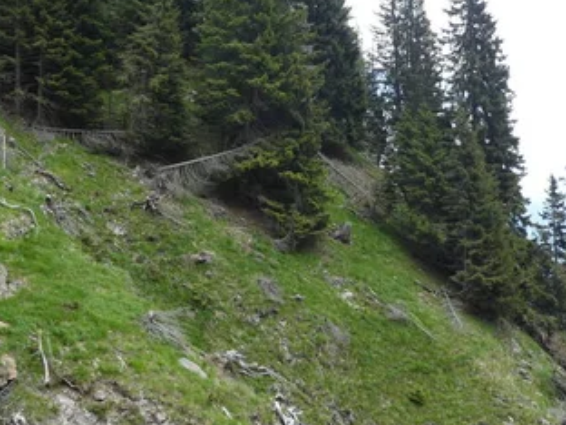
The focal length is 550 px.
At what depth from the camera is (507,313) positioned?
26.8 meters

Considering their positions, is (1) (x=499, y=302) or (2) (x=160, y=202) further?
(1) (x=499, y=302)

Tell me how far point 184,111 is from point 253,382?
11.4 m

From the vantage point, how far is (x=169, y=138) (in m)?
22.4

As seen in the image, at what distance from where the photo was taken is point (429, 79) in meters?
36.5

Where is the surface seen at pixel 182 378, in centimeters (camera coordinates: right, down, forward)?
(-218, 348, 1232)

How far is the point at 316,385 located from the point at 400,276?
9400 mm

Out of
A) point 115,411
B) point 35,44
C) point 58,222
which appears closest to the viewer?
point 115,411

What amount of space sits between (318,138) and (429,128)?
9.33 meters

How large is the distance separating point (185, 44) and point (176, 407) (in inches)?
971

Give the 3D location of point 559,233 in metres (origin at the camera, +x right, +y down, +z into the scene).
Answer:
(19.18, 1.24, 39.52)

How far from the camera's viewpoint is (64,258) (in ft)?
46.9

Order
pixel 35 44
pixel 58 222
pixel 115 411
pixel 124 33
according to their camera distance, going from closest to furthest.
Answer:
pixel 115 411, pixel 58 222, pixel 35 44, pixel 124 33

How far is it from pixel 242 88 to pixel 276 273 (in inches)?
310

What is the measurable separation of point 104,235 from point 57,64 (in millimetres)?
8001

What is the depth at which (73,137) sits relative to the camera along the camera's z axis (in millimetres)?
21091

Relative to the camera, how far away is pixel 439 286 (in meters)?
27.2

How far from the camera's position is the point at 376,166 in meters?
40.5

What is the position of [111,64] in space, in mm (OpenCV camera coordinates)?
(-7507, -6472, 23060)

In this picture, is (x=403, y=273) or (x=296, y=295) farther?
(x=403, y=273)

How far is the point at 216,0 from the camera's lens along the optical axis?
74.3ft

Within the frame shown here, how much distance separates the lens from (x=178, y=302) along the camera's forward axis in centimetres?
1703

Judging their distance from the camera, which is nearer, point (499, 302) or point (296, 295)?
point (296, 295)
